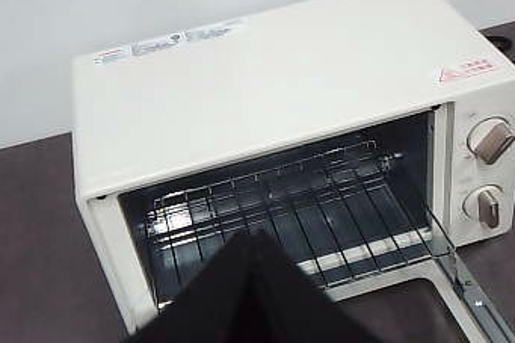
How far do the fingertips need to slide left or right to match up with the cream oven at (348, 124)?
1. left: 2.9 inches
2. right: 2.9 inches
2
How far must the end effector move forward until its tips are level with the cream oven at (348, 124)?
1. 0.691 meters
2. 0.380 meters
2
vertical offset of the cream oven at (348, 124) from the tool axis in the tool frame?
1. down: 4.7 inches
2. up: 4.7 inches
1
